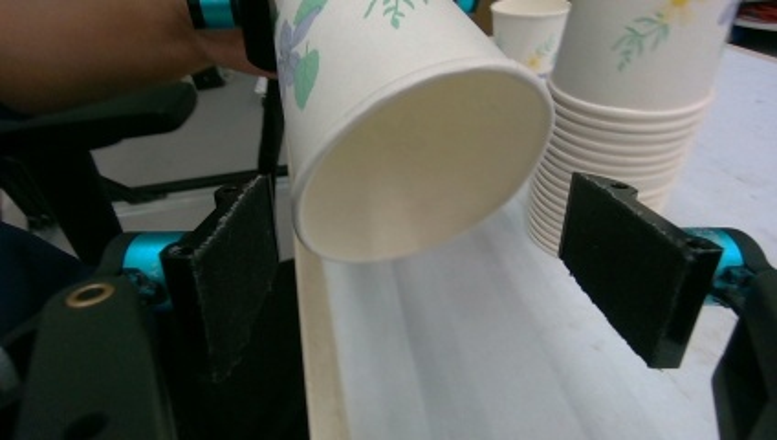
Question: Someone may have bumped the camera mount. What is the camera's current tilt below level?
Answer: about 39 deg

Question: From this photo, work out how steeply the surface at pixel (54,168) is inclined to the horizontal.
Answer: about 88 deg

